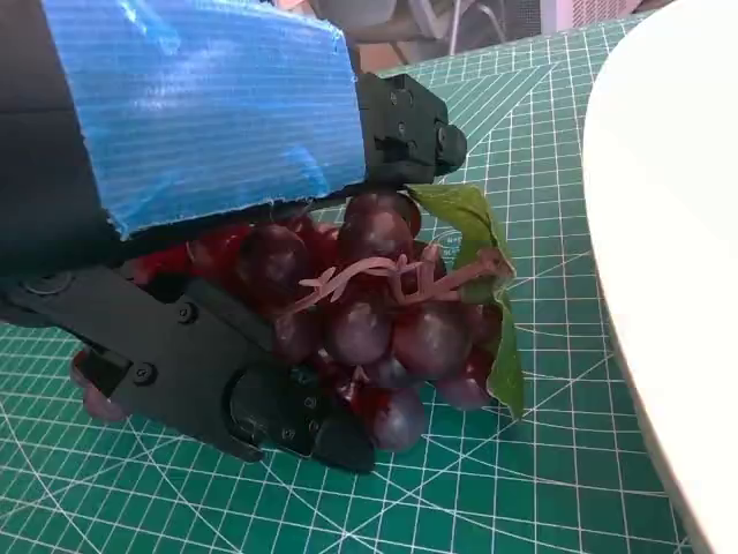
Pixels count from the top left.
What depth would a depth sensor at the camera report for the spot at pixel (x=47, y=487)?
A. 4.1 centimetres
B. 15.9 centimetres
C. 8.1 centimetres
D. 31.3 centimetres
B
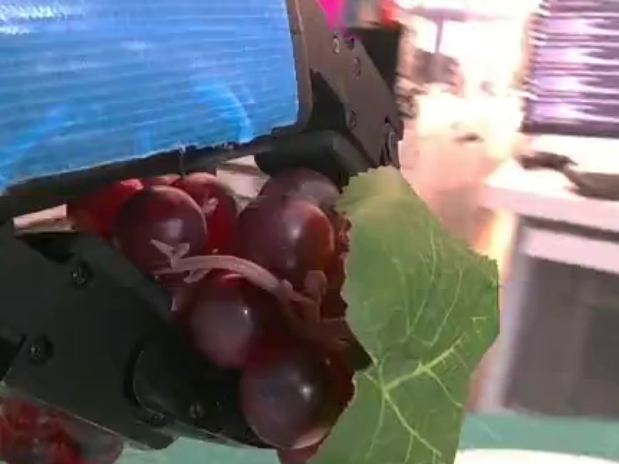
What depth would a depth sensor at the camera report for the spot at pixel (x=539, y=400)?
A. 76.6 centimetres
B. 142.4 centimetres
B
